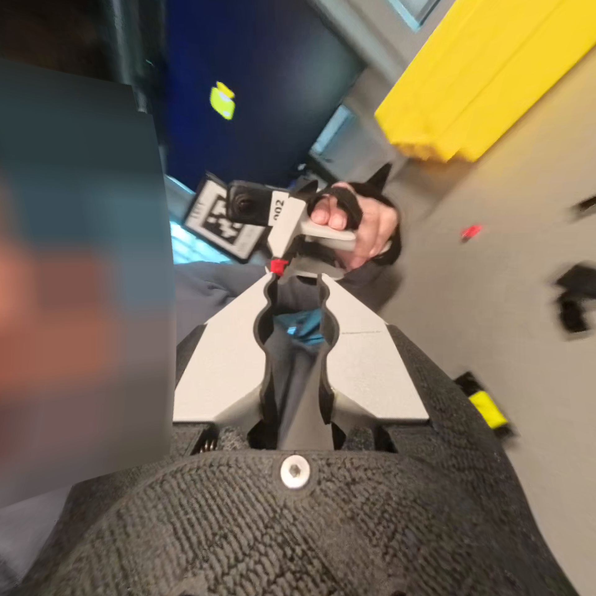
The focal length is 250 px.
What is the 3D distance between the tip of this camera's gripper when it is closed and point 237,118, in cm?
167.5

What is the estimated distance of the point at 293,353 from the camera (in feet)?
1.269

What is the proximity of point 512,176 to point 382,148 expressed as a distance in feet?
8.767

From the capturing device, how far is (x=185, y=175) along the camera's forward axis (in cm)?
183.6

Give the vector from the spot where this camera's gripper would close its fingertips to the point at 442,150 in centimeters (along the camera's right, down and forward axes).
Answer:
(15.1, -14.0, 10.7)

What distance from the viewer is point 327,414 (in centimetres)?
7.7

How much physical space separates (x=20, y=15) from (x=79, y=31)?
1.111 feet

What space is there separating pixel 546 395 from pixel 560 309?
0.046 m

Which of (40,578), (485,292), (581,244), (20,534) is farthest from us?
(20,534)

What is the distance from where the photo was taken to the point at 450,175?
30.4cm

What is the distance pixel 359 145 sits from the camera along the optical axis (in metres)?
2.439

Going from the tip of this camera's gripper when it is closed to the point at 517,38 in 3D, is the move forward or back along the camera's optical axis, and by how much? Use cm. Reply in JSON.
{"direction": "forward", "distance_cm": 5.9}

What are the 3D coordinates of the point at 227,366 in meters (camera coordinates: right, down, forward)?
(-0.022, 0.021, 0.078)

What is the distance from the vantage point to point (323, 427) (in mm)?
234

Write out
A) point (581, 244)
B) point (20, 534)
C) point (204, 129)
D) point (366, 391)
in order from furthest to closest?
point (204, 129), point (20, 534), point (581, 244), point (366, 391)

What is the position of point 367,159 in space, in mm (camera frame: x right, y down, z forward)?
(701, -1390, 2514)

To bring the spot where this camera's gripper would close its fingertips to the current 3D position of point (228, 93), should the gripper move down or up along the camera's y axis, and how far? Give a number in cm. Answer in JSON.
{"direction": "up", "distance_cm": 110.1}

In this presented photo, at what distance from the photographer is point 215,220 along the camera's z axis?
882 mm

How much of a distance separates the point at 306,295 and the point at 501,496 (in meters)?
0.367

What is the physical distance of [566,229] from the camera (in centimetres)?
14.9

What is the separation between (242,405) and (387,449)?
0.126ft

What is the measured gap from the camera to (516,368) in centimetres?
13.0

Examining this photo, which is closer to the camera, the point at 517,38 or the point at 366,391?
the point at 366,391

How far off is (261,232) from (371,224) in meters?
0.723

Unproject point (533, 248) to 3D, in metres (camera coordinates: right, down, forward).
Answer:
(0.151, -0.032, 0.160)

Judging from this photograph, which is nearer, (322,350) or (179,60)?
(322,350)
